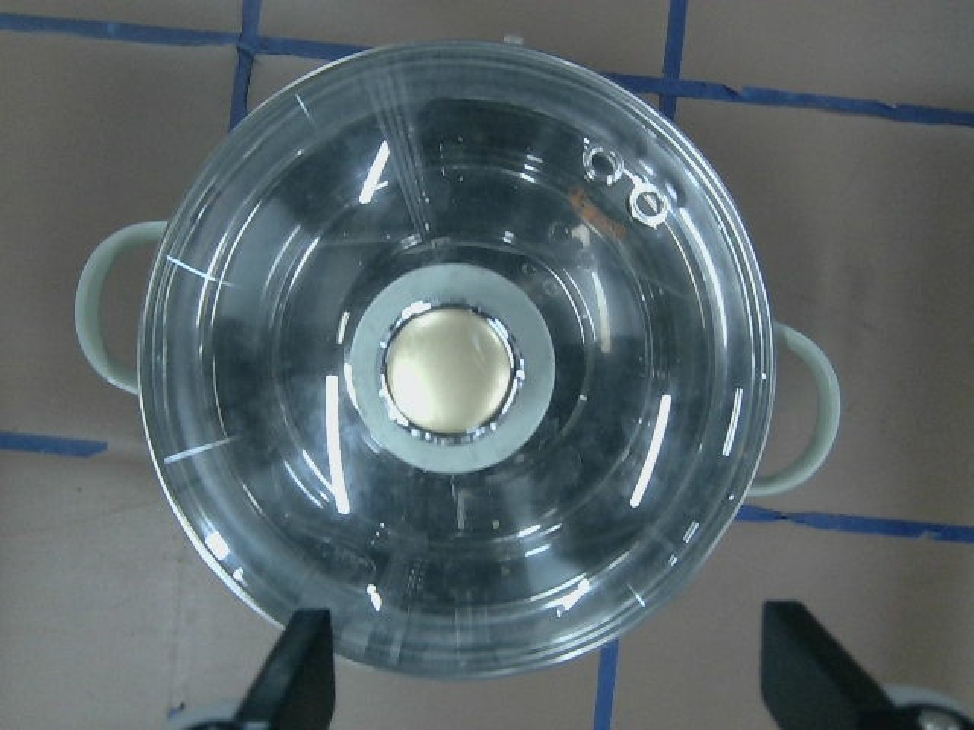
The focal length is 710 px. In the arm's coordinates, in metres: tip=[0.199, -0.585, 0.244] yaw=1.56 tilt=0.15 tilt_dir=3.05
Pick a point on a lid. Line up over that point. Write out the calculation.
Lid: pixel (458, 356)
Spot straight below the gripper: (508, 483)
Error right in the picture ≈ -0.019 m
Error up in the picture ≈ 0.063 m
Picture right, in the arm's axes = (cos(yaw), sin(yaw)) = (cos(1.56), sin(1.56)) = (0.011, 1.000)
Picture up, in the arm's axes = (-sin(yaw), cos(yaw)) = (-1.000, 0.011)
Move = error right × picture right + error up × picture up = -0.019 × (0.011, 1.000) + 0.063 × (-1.000, 0.011) = (-0.063, -0.018) m
Target = tip + move = (0.199, -0.585) + (-0.063, -0.018) = (0.136, -0.603) m
Length of the move = √((-0.063)² + (-0.018)²) = 0.066 m
Lined up already (within 0.02 m)? 0.066 ≥ 0.02, so no
